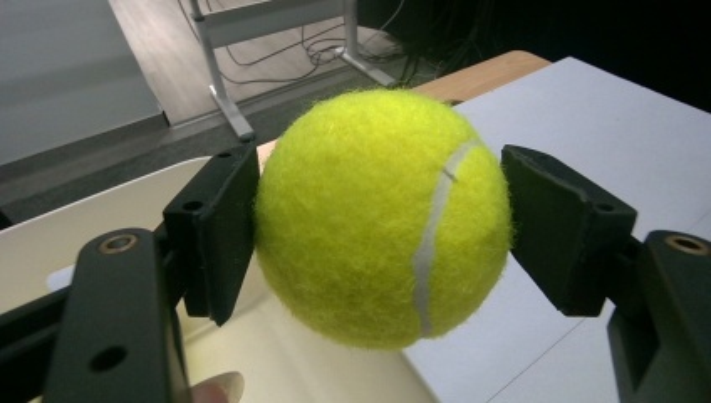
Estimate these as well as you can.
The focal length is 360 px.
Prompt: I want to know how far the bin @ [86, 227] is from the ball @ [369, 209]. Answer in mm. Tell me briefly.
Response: ~204 mm

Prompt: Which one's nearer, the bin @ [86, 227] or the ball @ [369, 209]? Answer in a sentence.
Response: It looks like the ball is nearer.

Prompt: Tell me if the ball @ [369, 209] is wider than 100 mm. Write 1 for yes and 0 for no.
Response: 0

